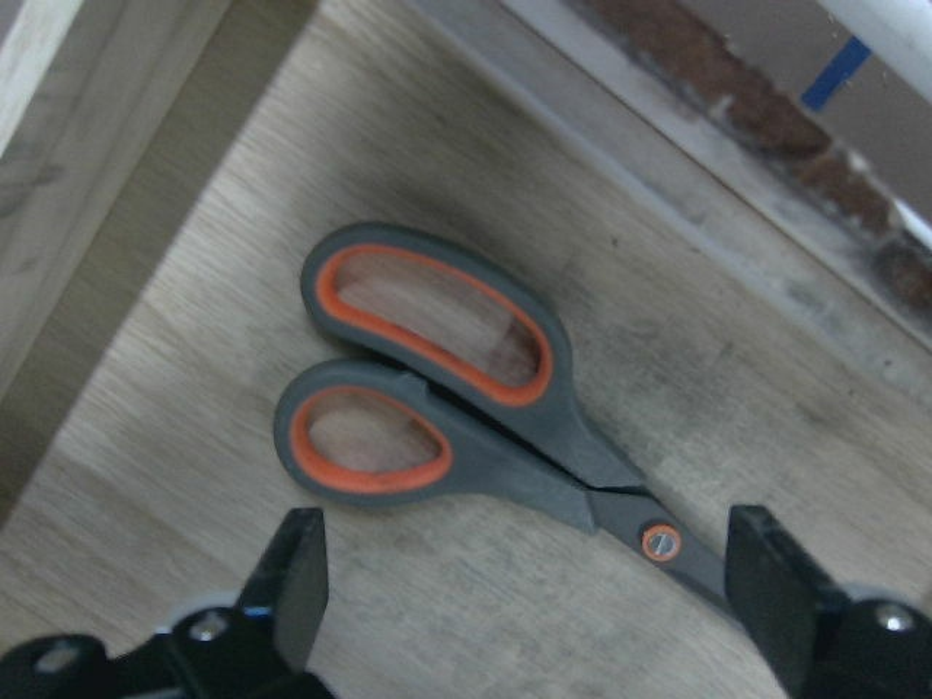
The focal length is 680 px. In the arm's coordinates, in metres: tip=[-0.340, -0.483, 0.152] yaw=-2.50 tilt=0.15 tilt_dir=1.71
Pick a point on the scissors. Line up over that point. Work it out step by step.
Scissors: at (495, 439)
Spot straight below the gripper: (528, 465)
Offset right in the picture ≈ -0.009 m
Offset up in the picture ≈ 0.007 m
Picture right, in the arm's axes = (cos(yaw), sin(yaw)) = (cos(-2.50), sin(-2.50)) = (-0.801, -0.598)
Picture up, in the arm's axes = (-sin(yaw), cos(yaw)) = (0.598, -0.801)
Move = offset right · picture right + offset up · picture up = -0.009 · (-0.801, -0.598) + 0.007 · (0.598, -0.801) = (0.011, 0.000) m
New position = tip + move = (-0.340, -0.483) + (0.011, 0.000) = (-0.329, -0.483) m
Length of the move = √(0.011² + 0.000²) = 0.011 m
Lined up before moving (within 0.02 m)? 0.011 < 0.02, so yes
